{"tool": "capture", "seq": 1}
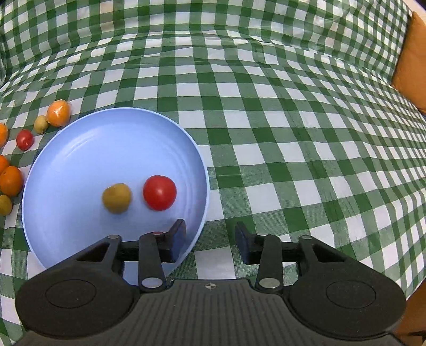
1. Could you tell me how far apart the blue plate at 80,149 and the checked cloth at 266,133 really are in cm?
22.8 cm
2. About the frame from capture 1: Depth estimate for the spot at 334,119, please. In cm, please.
28.7 cm
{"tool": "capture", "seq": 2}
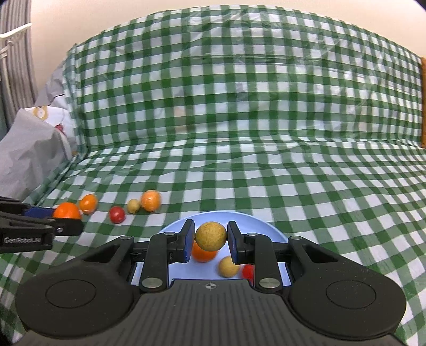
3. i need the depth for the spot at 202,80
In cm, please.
52.5 cm
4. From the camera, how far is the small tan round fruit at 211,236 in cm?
12.3 cm
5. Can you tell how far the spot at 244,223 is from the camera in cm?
29.2 cm
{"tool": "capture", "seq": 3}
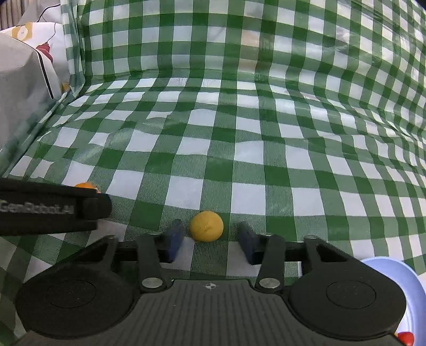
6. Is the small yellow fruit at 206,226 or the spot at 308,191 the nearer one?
the small yellow fruit at 206,226
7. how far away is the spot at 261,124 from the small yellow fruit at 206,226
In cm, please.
16.9 cm
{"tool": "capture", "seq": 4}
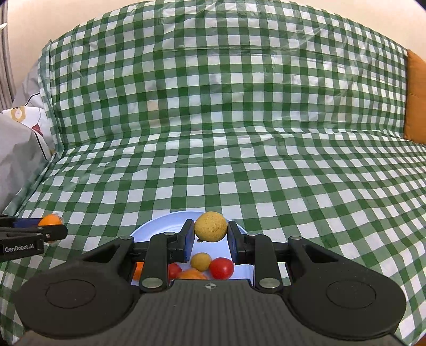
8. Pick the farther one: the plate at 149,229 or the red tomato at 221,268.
the plate
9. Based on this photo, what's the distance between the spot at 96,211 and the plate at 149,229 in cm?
14.8 cm
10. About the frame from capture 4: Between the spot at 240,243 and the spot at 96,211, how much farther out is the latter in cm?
25.3 cm
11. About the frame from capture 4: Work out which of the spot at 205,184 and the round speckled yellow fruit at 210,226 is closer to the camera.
the round speckled yellow fruit at 210,226
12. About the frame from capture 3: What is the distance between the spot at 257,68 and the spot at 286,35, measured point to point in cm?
9.0 cm
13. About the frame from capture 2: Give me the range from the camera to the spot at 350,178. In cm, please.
37.8 cm
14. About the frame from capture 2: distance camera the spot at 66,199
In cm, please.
37.3 cm
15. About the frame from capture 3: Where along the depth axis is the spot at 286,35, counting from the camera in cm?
27.7 cm
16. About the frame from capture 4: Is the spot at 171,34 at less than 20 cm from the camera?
no
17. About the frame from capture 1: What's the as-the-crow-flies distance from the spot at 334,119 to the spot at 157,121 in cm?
28.6 cm
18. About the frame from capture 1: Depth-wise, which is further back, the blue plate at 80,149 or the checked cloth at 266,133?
the checked cloth
